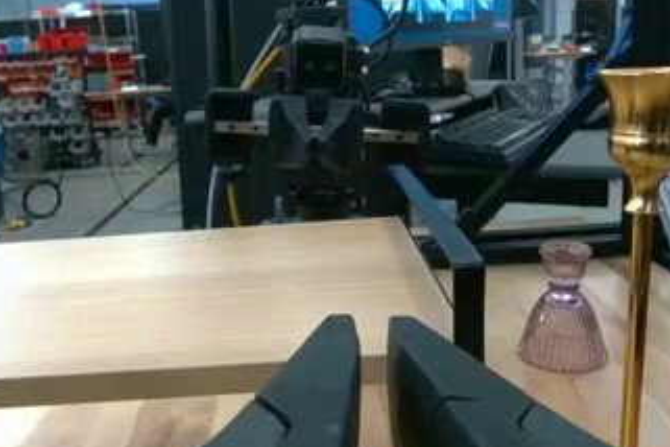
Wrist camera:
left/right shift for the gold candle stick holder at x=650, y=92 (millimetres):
right: 108
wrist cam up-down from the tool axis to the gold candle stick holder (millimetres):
up: 19
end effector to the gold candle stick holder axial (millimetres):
141
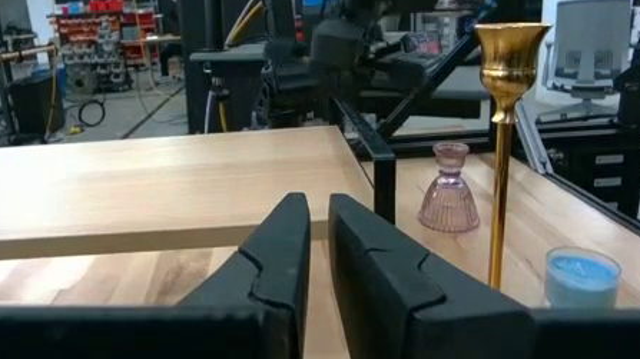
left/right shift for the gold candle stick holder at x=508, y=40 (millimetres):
right: 108
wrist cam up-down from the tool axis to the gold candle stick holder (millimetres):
up: 19
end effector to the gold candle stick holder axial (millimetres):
141
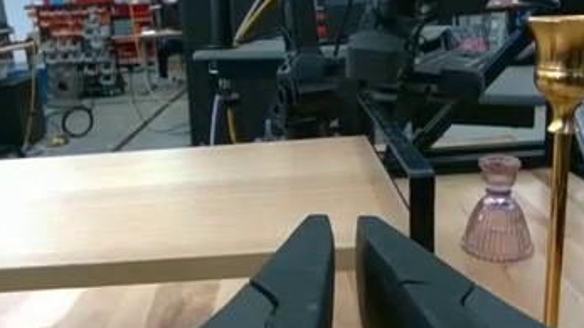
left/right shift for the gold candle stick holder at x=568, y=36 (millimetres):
right: 108
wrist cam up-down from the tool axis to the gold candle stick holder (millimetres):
up: 19
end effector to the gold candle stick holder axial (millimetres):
141
